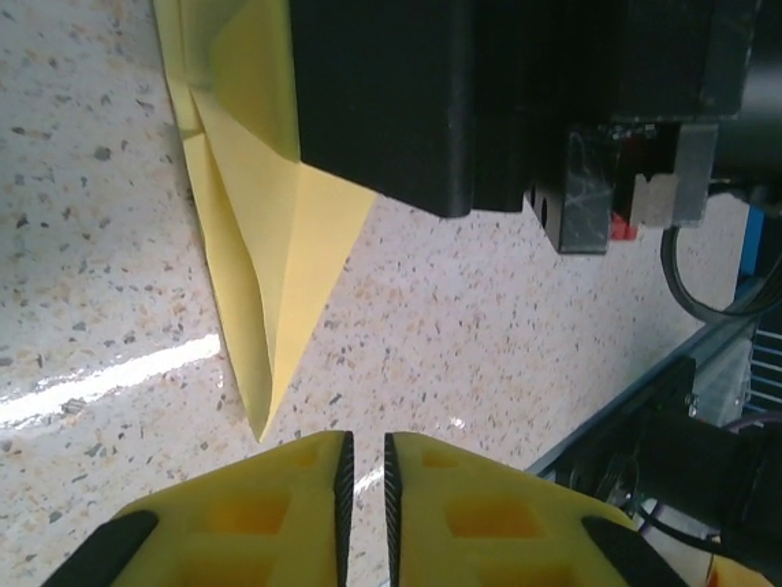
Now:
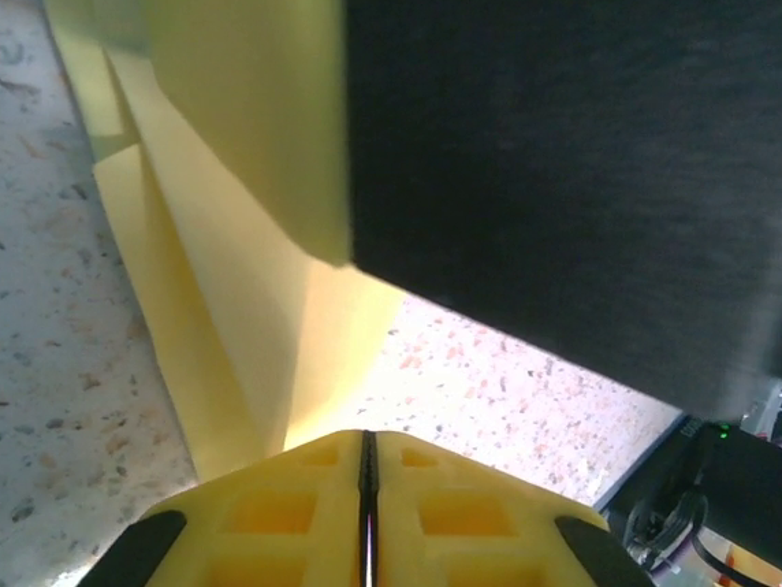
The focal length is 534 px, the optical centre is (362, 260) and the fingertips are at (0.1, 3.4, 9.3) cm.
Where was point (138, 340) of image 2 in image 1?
[194, 245]
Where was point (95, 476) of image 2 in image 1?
[167, 326]
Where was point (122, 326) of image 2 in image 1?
[186, 235]
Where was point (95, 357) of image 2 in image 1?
[170, 253]
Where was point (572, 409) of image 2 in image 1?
[502, 363]
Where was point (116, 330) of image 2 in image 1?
[183, 238]
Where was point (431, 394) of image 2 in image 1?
[379, 321]
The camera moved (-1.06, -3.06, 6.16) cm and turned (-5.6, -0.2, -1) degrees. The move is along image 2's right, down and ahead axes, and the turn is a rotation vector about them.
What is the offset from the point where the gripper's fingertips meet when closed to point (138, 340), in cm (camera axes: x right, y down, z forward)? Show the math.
Match in image 1: (194, 245)
Lens distortion: small
Corrected for the turn = (194, 245) rotated by (5.6, 0.2, 1) degrees = (195, 190)
Parallax in y = 190 − 340 = -150 px
Pixels from centre = 190 − 260 = -70 px
Depth = (focal length × move down − pixels from centre × move ahead) / parallax = (534 × (-3.06) − (-70) × 6.16) / (-150) = (-1634.04 − (-431.2)) / (-150) = -1202.84 / (-150) = 8.0 cm
Right of the camera = (x − centre x) × depth / focal length = (138 − 362) × 8.0 / 534 = -3.4 cm
Down from the camera = (y − centre y) × depth / focal length = (340 − 260) × 8.0 / 534 = 1.2 cm
Offset = (right, down, depth) − fingertips = (-3.4, 1.2, 8.0) − (0.1, 3.4, 9.3) = (-3.5, -2.2, -1.3) cm
Between the fingers? no
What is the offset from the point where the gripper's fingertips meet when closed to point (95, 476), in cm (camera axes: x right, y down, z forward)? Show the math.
Match in image 1: (167, 326)
Lens distortion: small
Corrected for the turn = (167, 326) rotated by (5.6, 0.2, 1) degrees = (170, 270)
Parallax in y = 270 − 476 = -206 px
Pixels from centre = 270 − 260 = 10 px
Depth = (focal length × move down − pixels from centre × move ahead) / parallax = (534 × (-3.06) − 10 × 6.16) / (-206) = (-1634.04 − 61.6) / (-206) = -1695.64 / (-206) = 8.2 cm
Right of the camera = (x − centre x) × depth / focal length = (95 − 362) × 8.2 / 534 = -4.1 cm
Down from the camera = (y − centre y) × depth / focal length = (476 − 260) × 8.2 / 534 = 3.3 cm
Offset = (right, down, depth) − fingertips = (-4.1, 3.3, 8.2) − (0.1, 3.4, 9.3) = (-4.2, -0.1, -1.1) cm
Between the fingers? maybe
